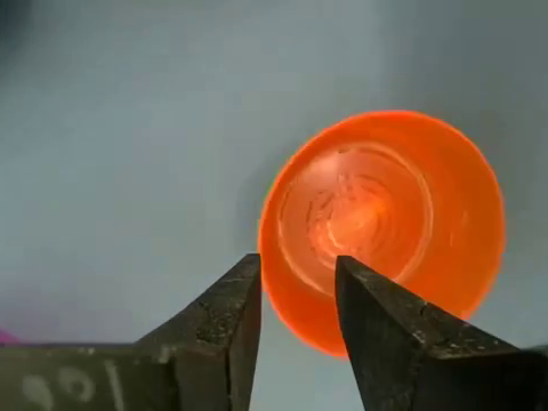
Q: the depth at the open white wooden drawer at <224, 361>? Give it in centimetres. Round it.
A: There isn't an open white wooden drawer in this view.
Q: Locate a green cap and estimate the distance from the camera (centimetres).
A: I don't see a green cap.
Q: Distance of the surface at <11, 154> relative to the surface at <510, 195>? Give it in centimetres. Round it.
A: Straight line: 28 cm.
